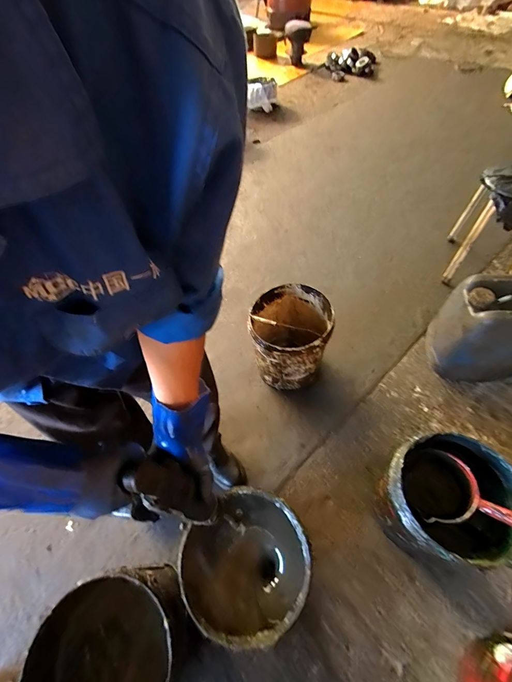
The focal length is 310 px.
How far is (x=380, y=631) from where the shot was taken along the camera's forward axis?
36.43 inches

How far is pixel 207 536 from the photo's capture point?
100.7cm

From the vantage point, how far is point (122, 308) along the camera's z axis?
0.816ft

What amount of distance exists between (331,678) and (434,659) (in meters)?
0.305

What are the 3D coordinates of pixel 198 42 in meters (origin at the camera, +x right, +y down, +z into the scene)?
(-0.030, -0.157, 0.161)

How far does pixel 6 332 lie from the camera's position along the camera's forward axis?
21.9 centimetres

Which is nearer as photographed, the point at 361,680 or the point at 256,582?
the point at 256,582

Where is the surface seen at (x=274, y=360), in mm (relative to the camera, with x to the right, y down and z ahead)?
(70, 74, 1143)

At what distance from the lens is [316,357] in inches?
46.94

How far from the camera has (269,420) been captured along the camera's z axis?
129.5 cm

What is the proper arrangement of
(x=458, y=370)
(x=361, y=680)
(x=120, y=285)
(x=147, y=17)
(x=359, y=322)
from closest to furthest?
(x=147, y=17) < (x=120, y=285) < (x=361, y=680) < (x=458, y=370) < (x=359, y=322)

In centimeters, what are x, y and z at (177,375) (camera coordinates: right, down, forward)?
(-11.3, 4.9, 44.1)

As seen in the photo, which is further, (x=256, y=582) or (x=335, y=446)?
(x=335, y=446)

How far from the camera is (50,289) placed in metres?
0.216

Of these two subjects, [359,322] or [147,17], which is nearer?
[147,17]

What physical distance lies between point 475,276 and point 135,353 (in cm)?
115.8

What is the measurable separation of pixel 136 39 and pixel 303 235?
6.637 ft

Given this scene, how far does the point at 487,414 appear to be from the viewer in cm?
123.8

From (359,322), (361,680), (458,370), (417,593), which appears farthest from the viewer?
(359,322)

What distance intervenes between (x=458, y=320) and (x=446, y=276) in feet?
2.127

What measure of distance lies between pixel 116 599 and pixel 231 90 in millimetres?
1064

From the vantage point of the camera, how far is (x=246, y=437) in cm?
124.4

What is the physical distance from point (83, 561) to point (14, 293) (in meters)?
1.230
